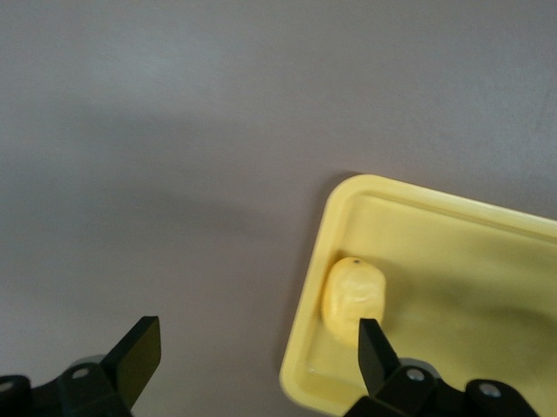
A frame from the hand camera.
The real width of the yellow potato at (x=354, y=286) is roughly 54 mm.
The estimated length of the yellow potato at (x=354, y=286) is 81 mm.
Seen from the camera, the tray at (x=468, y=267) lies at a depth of 296 mm.
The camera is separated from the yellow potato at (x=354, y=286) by 294 mm.
